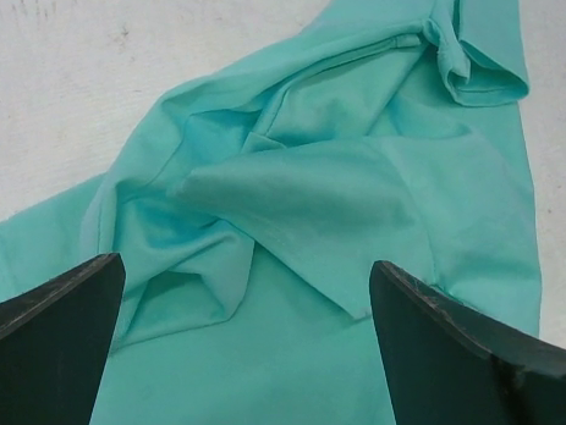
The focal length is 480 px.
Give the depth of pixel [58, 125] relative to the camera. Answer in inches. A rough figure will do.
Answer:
approximately 12 inches
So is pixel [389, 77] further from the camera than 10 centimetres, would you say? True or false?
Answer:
true
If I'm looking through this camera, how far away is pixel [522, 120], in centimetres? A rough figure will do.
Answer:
approximately 35 centimetres
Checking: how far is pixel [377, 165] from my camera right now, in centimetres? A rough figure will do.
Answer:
approximately 29 centimetres
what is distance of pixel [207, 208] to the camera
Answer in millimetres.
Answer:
approximately 264 millimetres
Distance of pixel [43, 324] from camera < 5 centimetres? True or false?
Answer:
false
